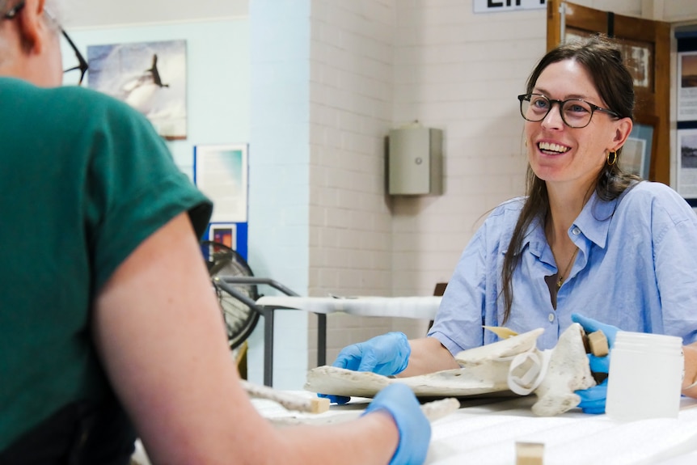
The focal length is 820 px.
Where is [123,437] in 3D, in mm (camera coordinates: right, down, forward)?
(-175, 160, 639)

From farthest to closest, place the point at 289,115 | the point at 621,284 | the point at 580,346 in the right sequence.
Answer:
the point at 289,115
the point at 621,284
the point at 580,346

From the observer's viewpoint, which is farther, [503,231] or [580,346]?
[503,231]

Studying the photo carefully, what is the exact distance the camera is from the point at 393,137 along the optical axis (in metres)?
5.07

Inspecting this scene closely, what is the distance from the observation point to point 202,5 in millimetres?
6395

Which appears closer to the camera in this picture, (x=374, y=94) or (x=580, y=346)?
(x=580, y=346)

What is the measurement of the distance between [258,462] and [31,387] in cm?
17

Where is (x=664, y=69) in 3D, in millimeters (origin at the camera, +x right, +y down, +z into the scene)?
(1800, -931, 4688)

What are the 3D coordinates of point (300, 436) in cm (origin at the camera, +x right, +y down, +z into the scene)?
(-4, 16, 64)

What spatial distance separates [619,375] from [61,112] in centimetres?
83

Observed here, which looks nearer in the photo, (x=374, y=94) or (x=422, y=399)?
(x=422, y=399)

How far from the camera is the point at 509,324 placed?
176cm

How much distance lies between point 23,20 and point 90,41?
21.5ft

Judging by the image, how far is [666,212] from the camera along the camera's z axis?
5.36 ft

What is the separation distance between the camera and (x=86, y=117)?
0.58 m

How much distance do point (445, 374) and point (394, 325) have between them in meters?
3.83

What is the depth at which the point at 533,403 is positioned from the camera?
1.32 meters

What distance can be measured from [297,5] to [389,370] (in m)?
3.39

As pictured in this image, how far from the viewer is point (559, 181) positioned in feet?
5.95

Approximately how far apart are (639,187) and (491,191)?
3.24m

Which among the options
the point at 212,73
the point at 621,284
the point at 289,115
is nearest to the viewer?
the point at 621,284

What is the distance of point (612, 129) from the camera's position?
6.09ft

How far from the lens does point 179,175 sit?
1.99 feet
